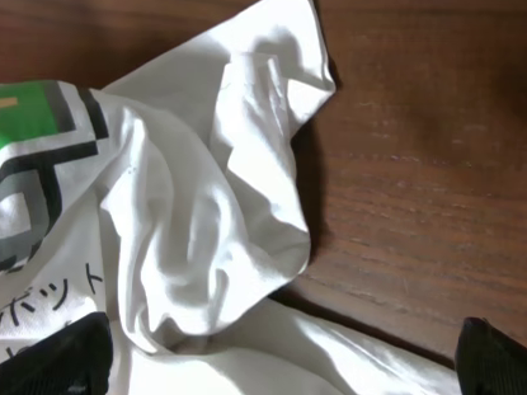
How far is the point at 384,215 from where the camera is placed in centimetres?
18.7

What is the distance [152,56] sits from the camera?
25.5 centimetres

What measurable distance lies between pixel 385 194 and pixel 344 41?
3.04 inches

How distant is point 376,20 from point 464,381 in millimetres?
160

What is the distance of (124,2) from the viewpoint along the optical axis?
0.267m

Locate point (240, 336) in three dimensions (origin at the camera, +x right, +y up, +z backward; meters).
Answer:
(-0.012, -0.074, -0.220)

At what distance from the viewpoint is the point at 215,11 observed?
234mm

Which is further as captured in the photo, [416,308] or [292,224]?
[292,224]

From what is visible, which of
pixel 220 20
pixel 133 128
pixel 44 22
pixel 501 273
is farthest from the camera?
pixel 44 22

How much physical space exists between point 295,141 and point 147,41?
0.121 m

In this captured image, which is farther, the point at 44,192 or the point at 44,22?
the point at 44,22

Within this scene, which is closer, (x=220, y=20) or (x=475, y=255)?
(x=475, y=255)

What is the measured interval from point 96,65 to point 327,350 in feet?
0.750

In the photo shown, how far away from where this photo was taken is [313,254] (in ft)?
0.666

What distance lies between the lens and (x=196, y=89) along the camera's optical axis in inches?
9.39

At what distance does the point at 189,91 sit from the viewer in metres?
0.241

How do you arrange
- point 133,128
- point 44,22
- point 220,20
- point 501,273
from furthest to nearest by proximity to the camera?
point 44,22 > point 220,20 > point 133,128 > point 501,273

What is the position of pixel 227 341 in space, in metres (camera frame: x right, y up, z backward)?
(-0.019, -0.076, -0.220)

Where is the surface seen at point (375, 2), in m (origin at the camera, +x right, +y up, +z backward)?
(0.053, 0.092, -0.191)

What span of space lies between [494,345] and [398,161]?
4.60 inches

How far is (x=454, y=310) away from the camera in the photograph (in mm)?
172

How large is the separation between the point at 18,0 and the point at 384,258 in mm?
328

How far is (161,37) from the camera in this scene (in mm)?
252
